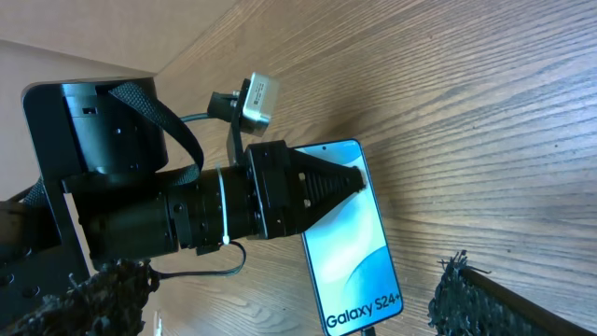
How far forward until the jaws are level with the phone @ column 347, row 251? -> 13.1 centimeters
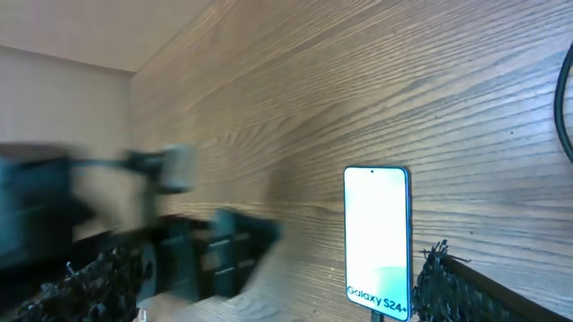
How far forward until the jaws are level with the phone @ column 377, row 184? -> 19.8 centimeters
